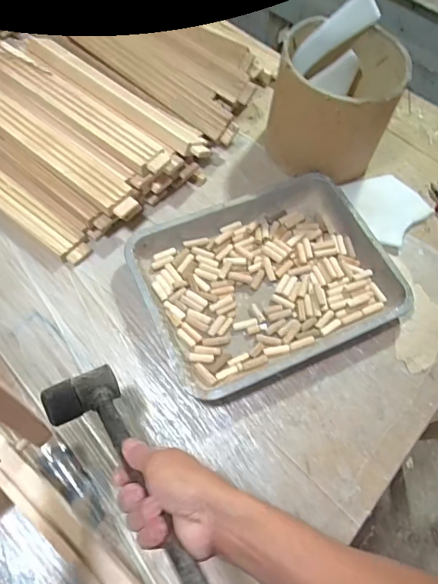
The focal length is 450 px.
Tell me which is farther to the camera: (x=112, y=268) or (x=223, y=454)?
(x=112, y=268)

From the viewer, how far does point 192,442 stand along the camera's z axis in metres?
0.626

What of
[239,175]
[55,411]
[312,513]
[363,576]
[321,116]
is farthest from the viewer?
[239,175]

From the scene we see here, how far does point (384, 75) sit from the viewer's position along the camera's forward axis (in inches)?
30.11

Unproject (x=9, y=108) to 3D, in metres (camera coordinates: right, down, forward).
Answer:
(-0.361, -0.316, 0.782)

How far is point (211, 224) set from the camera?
2.470ft

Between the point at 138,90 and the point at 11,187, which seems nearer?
the point at 11,187

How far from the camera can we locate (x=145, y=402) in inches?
25.51

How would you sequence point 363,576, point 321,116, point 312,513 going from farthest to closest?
point 321,116 → point 312,513 → point 363,576

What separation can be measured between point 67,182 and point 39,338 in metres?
0.254

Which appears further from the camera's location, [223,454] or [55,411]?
[223,454]

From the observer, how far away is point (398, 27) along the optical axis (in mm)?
1081

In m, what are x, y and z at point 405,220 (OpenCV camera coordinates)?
(0.330, -0.127, 0.802)

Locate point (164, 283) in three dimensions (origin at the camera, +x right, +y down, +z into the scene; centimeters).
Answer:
(-8.6, -1.3, 71.5)

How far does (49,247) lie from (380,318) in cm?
52.8

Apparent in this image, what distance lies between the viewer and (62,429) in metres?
0.613

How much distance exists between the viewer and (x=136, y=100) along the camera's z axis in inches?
31.79

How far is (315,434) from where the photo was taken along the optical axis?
0.645 meters

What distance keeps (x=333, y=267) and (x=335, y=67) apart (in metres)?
0.344

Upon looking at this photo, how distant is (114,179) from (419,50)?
2.744 ft

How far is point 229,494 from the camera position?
395mm

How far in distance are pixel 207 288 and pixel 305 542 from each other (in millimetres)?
415

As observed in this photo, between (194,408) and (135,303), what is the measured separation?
0.617 ft
